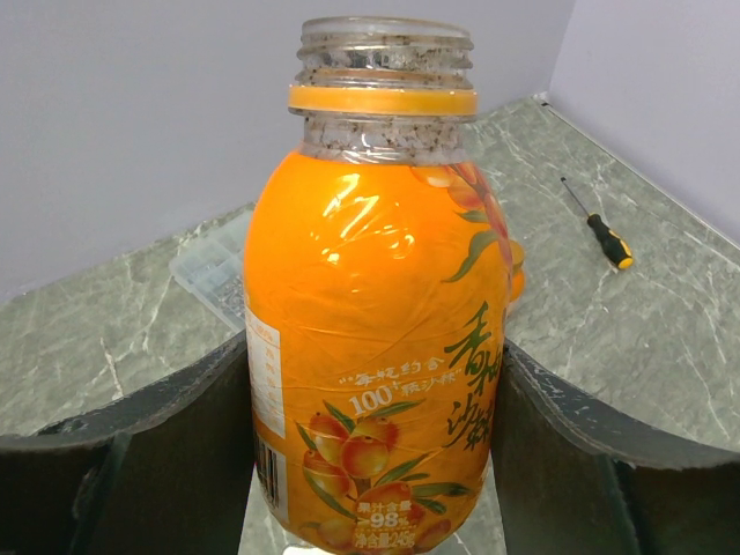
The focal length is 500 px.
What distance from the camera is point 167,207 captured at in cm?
69.1

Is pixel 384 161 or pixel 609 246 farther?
pixel 609 246

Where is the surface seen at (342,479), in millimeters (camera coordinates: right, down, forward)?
(-6, 43, 106)

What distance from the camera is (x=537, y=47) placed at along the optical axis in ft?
2.865

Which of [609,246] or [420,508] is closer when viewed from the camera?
[420,508]

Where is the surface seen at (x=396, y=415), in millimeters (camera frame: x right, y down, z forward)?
(5, 28, 100)

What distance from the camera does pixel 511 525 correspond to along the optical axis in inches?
4.07

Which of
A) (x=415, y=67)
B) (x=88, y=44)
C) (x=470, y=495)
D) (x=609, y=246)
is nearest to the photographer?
(x=415, y=67)

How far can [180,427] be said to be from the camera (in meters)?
0.084

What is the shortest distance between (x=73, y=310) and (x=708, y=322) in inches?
32.41

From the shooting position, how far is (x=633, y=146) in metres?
0.858

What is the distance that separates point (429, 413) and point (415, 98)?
0.062m

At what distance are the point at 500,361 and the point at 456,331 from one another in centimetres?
2.3

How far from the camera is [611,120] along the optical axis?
0.877 meters

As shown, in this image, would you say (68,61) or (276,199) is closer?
(276,199)

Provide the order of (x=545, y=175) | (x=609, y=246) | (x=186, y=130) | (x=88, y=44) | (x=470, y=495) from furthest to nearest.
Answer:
(x=545, y=175)
(x=609, y=246)
(x=186, y=130)
(x=88, y=44)
(x=470, y=495)

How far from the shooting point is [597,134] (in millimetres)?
916

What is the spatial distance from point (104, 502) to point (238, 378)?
0.051 m

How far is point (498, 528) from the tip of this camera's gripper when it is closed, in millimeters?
430

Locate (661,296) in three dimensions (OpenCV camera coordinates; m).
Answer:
(0.404, 0.026, 0.663)

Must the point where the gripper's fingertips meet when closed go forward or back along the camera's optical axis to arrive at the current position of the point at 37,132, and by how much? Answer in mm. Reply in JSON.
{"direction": "forward", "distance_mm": 395}

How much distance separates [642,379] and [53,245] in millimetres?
745

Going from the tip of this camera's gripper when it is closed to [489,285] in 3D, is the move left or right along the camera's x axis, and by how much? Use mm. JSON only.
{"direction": "right", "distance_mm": 21}

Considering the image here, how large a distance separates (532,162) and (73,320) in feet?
2.338

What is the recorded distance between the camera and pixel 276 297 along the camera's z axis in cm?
9.9

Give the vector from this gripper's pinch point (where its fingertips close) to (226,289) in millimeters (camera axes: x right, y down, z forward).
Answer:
(-181, -3, 483)

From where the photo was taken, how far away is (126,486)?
6.8 centimetres
